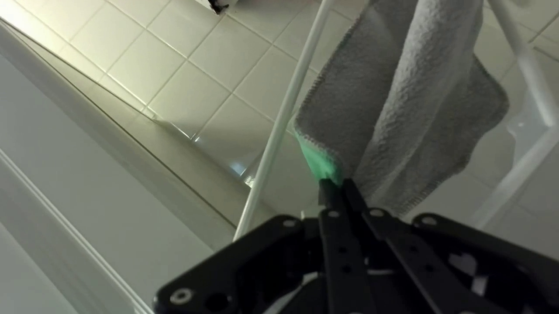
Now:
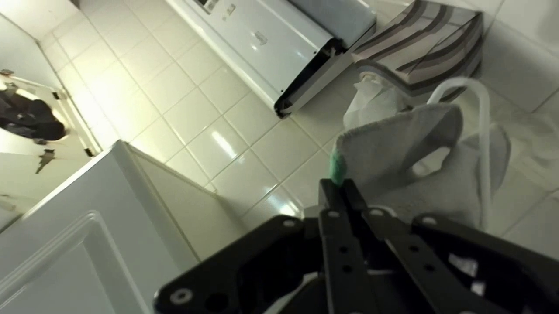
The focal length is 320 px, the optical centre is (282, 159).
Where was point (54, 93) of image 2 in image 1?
out of view
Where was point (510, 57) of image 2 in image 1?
out of view
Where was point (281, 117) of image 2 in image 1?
[218, 12]
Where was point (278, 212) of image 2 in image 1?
[235, 124]
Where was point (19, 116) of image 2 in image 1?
out of view
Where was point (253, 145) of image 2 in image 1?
[191, 56]
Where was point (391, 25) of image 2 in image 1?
out of view
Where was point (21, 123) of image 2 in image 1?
out of view
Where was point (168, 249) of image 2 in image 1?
[66, 116]
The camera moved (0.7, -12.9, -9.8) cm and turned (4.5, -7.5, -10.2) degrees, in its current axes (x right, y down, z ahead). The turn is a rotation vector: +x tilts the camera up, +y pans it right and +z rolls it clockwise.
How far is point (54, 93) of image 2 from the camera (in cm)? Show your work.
Match in image 1: out of view, so can't triangulate
Depth: about 85.0 cm
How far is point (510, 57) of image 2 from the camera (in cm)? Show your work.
Match in image 1: out of view, so can't triangulate
Depth: about 43.4 cm
